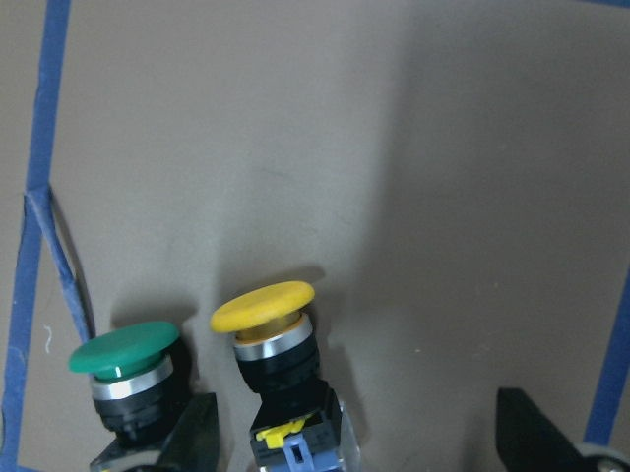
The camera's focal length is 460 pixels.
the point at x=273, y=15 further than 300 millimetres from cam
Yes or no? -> no
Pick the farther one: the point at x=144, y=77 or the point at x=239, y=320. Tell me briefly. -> It's the point at x=144, y=77.
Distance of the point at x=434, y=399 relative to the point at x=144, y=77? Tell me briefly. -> My estimate is 173 millimetres.
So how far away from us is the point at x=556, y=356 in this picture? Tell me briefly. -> It's roughly 178 millimetres from the lens.
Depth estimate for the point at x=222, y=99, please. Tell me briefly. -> Around 178 millimetres.
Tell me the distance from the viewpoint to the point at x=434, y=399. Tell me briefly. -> 184 millimetres, roughly.
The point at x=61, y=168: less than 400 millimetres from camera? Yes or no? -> yes
